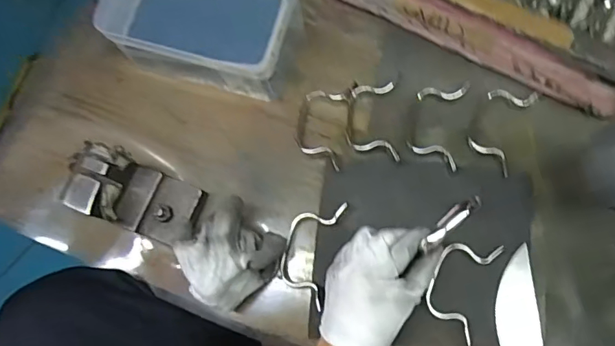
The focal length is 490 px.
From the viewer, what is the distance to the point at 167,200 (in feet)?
1.594

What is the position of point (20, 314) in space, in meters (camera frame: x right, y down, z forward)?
(-0.242, 0.122, 0.437)

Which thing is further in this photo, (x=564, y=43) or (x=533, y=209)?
(x=533, y=209)

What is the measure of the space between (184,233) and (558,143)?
373mm

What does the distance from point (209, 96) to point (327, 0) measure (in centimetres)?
17.2

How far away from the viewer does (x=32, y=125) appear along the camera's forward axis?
55.4 centimetres

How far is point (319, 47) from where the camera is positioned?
21.69 inches

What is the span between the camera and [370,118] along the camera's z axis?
0.516 metres

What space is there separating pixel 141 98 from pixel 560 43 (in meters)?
0.426

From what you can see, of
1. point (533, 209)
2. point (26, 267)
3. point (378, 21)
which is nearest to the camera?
point (533, 209)

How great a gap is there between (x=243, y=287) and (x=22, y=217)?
0.241 meters

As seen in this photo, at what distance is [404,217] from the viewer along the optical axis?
0.462 m

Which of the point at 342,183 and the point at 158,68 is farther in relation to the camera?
the point at 158,68

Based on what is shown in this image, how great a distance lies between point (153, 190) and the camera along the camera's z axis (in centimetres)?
48.7

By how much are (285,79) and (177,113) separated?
0.397 ft

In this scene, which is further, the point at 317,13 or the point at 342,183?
the point at 317,13

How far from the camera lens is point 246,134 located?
0.530m

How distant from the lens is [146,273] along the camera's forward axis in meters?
0.491

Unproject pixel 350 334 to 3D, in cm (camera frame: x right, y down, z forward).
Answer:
(3.6, 13.4, 39.4)

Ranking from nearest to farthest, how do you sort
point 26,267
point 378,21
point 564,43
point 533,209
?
point 564,43 < point 533,209 < point 378,21 < point 26,267

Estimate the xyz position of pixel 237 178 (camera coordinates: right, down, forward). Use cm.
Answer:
(-7.1, 0.7, 51.3)

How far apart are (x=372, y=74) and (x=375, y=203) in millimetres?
146

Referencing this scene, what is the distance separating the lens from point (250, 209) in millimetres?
493
